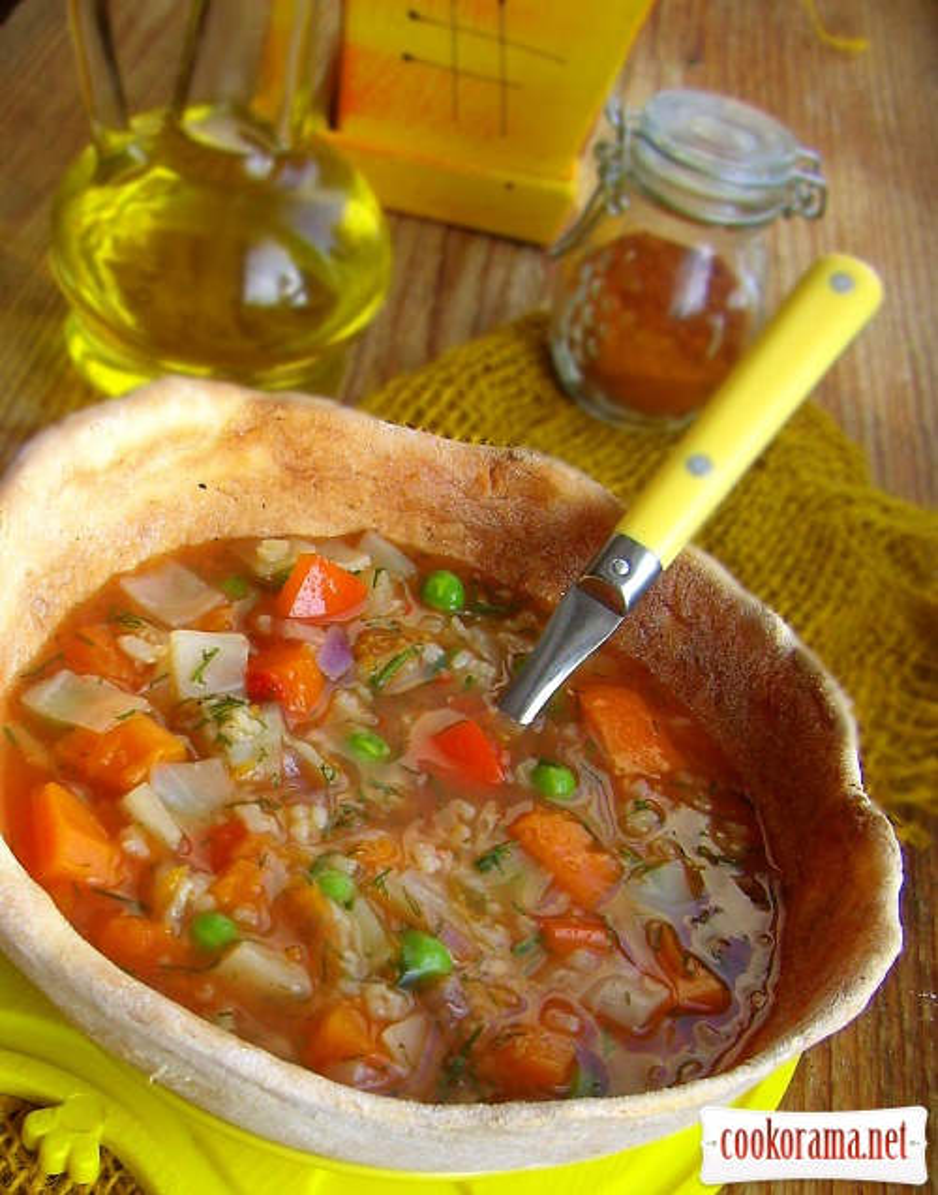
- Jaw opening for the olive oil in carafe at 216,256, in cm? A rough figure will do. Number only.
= 8
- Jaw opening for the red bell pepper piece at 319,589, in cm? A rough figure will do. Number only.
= 2
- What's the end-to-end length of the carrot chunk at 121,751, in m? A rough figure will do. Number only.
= 0.02
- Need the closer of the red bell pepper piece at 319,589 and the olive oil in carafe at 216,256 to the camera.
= red bell pepper piece
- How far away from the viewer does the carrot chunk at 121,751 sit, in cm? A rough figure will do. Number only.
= 41
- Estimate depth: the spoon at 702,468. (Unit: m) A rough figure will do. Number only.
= 0.45
